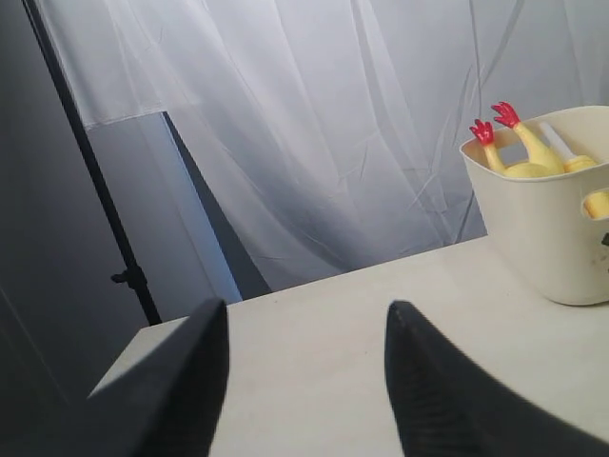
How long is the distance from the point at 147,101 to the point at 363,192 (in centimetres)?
45.0

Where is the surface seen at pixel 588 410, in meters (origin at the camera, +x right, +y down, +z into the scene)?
(0.222, 0.159, 0.369)

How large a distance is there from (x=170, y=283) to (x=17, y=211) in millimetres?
362

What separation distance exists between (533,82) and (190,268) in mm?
835

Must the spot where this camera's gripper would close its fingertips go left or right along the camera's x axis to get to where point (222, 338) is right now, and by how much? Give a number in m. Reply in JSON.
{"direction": "left", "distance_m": 0.021}

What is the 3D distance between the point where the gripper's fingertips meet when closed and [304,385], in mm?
428

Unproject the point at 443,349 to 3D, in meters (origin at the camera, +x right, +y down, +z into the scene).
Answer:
(0.027, 0.028, 0.091)

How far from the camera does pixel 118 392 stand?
0.247 feet

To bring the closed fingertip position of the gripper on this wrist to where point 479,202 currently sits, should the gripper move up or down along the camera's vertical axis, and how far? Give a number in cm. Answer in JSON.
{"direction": "up", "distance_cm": 3.9}

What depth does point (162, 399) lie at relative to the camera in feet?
0.241

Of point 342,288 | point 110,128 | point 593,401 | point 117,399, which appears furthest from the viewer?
point 110,128

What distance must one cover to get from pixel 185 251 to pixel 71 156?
1.081ft

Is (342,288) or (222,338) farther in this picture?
(342,288)

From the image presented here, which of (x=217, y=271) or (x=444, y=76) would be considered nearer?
(x=444, y=76)

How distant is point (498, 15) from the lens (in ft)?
2.355

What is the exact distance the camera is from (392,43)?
75.3 cm

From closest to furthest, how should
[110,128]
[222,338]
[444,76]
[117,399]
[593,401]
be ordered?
1. [117,399]
2. [222,338]
3. [593,401]
4. [444,76]
5. [110,128]

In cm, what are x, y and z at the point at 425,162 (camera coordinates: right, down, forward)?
(21.5, -8.0, 83.2)

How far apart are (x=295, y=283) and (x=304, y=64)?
480mm

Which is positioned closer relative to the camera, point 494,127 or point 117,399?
point 117,399

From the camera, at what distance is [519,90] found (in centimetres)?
76.2

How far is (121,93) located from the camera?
905 mm

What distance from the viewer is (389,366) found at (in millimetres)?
113

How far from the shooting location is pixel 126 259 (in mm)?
863

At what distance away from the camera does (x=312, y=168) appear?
88.3cm

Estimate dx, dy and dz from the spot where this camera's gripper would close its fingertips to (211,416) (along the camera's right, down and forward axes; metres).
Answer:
(-0.022, 0.014, -0.016)

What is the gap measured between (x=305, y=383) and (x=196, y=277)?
70.5 cm
